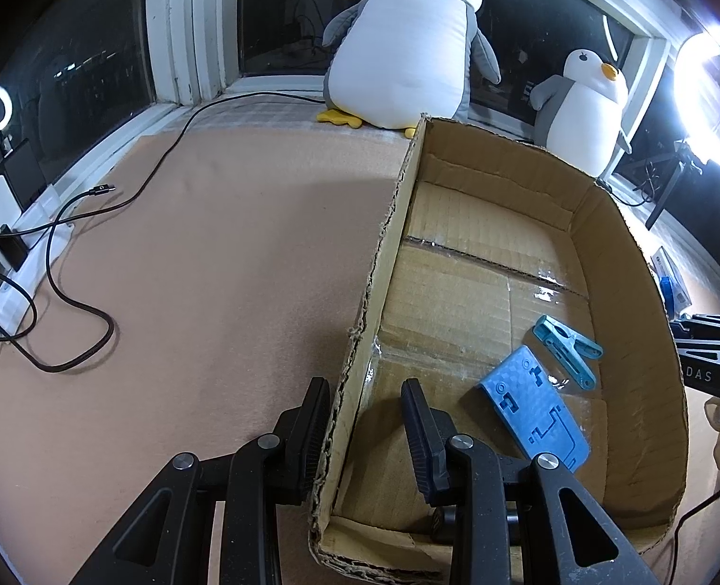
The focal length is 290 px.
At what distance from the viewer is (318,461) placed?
74 millimetres

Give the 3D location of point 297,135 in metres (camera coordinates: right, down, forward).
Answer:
(-0.068, -0.172, 0.280)

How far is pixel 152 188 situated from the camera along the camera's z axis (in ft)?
0.71

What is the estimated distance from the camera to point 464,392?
130mm

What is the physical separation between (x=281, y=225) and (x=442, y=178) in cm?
13.8

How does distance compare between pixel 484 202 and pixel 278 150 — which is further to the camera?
pixel 278 150

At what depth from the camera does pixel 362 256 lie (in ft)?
0.59

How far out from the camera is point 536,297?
17.1 cm

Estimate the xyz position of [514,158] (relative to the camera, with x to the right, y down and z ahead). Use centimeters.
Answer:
(12.5, -11.1, 19.6)

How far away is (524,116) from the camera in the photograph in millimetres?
370

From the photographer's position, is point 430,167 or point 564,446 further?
point 430,167

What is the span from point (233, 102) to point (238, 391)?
445 mm

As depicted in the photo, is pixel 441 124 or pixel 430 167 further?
pixel 430 167

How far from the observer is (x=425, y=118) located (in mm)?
185

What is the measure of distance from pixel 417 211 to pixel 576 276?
0.458 ft

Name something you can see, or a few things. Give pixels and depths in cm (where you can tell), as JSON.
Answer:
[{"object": "pink felt mat", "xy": [198, 271], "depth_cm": 16.4}, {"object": "teal clip", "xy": [567, 351], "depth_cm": 13.7}, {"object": "cardboard box", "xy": [624, 252]}]

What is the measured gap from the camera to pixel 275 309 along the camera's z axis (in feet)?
0.51

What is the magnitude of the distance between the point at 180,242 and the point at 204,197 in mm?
52
